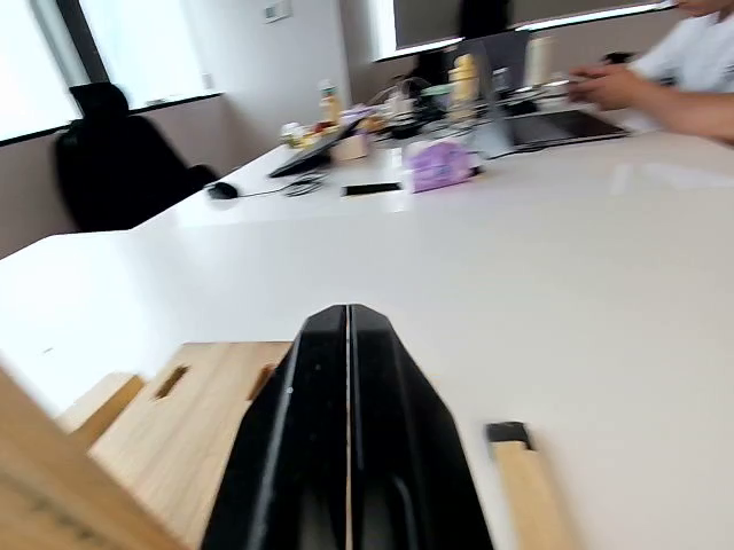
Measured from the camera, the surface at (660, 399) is 23.7 centimetres away.
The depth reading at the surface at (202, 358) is 32.2 centimetres.
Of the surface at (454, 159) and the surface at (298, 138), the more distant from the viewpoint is the surface at (298, 138).
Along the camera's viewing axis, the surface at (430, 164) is 65.3 centimetres out.
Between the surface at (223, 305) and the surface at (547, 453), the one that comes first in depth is the surface at (547, 453).
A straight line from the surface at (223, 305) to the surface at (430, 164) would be 45.4 centimetres long.
